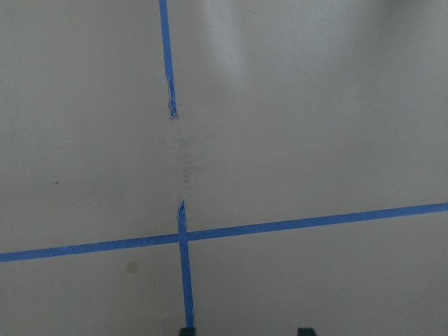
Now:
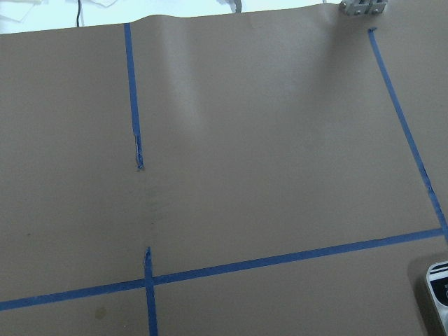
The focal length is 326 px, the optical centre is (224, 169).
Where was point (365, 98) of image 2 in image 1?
[431, 43]
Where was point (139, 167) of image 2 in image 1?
[172, 115]
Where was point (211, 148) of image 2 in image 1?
[252, 96]
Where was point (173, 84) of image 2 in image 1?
[211, 22]
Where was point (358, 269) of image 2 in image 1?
[411, 235]
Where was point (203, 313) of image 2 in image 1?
[240, 273]
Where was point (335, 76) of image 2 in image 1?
[397, 16]
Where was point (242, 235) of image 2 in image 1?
[284, 193]
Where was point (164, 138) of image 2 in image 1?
[199, 83]
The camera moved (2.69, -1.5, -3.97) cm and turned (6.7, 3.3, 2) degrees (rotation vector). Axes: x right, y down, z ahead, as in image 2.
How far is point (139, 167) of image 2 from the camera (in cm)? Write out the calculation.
In image 1: (172, 115)
Lens distortion: small
Corrected for the turn = (172, 115) rotated by (-6.7, -3.3, -2) degrees = (152, 155)
Disparity in x = 152 - 139 = 13 px
Pixels from centre = 152 - 224 = -72 px
Depth = (focal length * move right - pixels from centre * move ahead) / disparity = (326 * 2.69 - (-72) * (-3.97)) / 13 = (876.94 - 285.84) / 13 = 591.1 / 13 = 45.5 cm
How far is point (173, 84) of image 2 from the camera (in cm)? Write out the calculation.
In image 1: (211, 22)
Lens distortion: small
Corrected for the turn = (211, 22) rotated by (-6.7, -3.3, -2) degrees = (189, 66)
Disparity in y = 66 - 84 = -18 px
Pixels from centre = 66 - 169 = -103 px
Depth = (focal length * move down - pixels from centre * move ahead) / disparity = (326 * (-1.5) - (-103) * (-3.97)) / (-18) = (-489 - 408.91) / (-18) = -897.91 / (-18) = 49.9 cm
